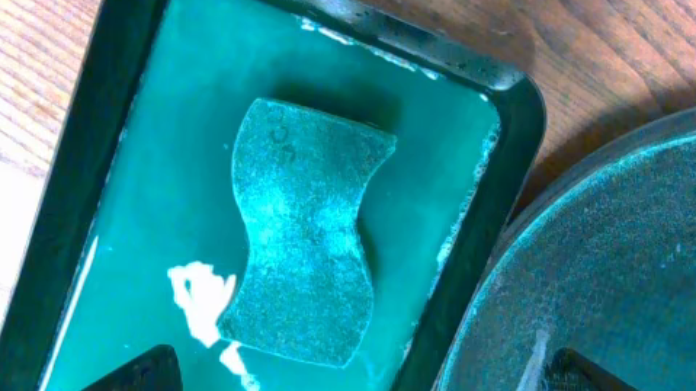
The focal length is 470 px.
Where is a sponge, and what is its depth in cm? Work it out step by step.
Pixel: (310, 154)
Opposite edges: (285, 357), (319, 112)
Size in pixels = √((319 − 285)² + (357 − 112)²) = 247 px
Physical size ≈ 11.5 cm
Depth = focal length × physical size / size in pixels = 470 × 11.5 / 247 = 21.9 cm
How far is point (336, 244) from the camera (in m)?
0.22
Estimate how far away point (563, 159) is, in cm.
25.4
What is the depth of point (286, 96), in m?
0.23
